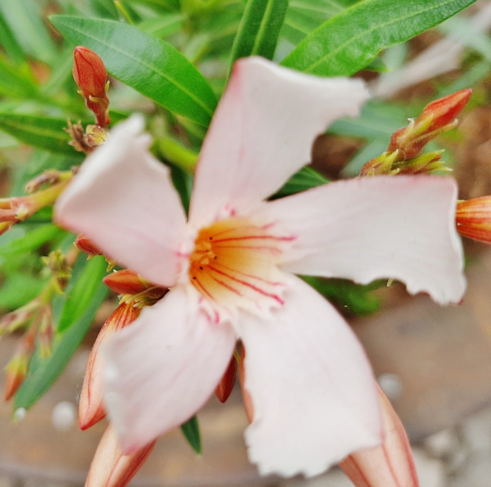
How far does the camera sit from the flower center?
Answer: About 95 millimeters.
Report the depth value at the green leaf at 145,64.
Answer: About 95 millimeters.
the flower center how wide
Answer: About 11 millimeters.
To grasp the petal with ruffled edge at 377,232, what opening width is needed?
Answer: About 12 millimeters.
